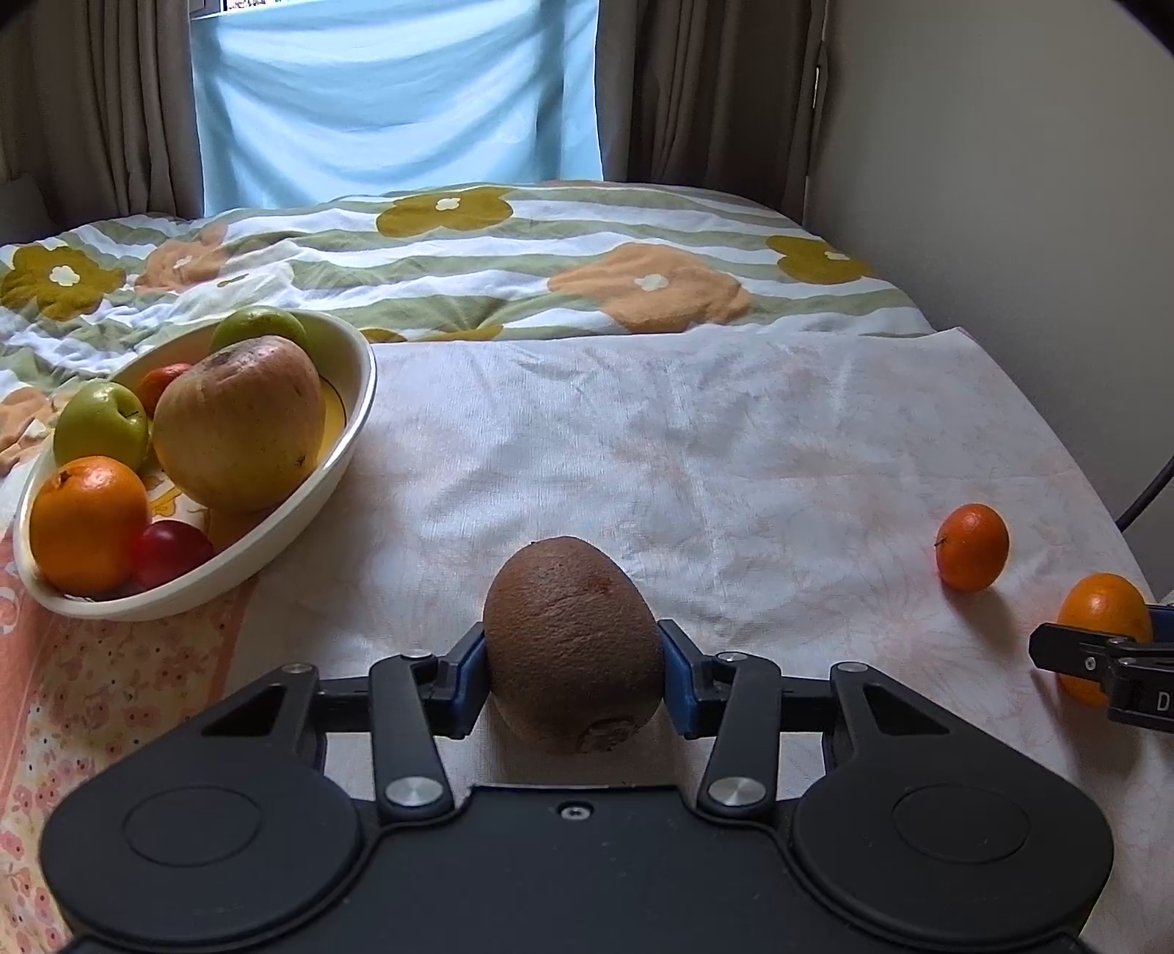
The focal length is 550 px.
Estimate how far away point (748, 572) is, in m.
0.201
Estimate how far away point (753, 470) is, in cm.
23.7
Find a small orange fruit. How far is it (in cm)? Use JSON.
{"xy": [972, 544], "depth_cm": 18.1}
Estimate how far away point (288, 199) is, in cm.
122.3
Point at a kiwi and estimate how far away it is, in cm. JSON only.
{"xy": [572, 637], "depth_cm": 12.4}
